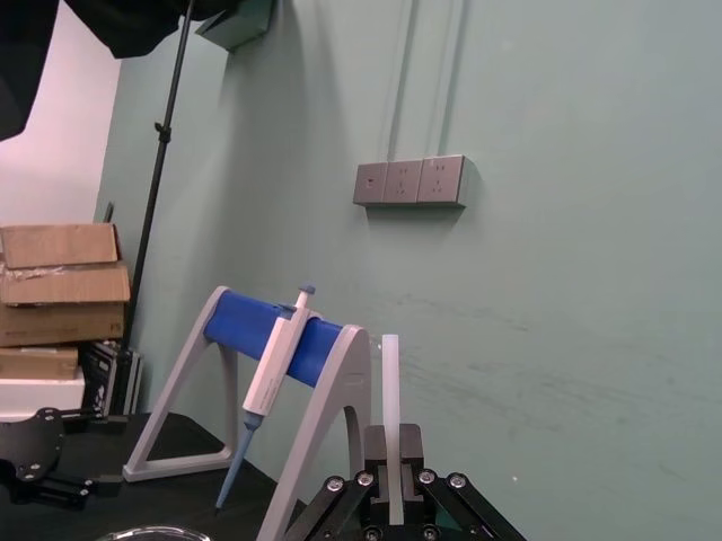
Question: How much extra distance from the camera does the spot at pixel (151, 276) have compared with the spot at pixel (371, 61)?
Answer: The camera's distance to the spot at pixel (151, 276) is greater than its distance to the spot at pixel (371, 61) by 699mm.

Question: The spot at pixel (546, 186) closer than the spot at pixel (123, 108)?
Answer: Yes

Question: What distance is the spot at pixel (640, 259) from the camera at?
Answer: The range from the camera to the spot at pixel (640, 259) is 614mm.

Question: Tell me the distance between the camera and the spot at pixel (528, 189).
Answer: From where the picture was taken, the spot at pixel (528, 189) is about 737mm away.

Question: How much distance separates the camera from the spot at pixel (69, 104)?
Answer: The spot at pixel (69, 104) appears at a camera distance of 2253mm.

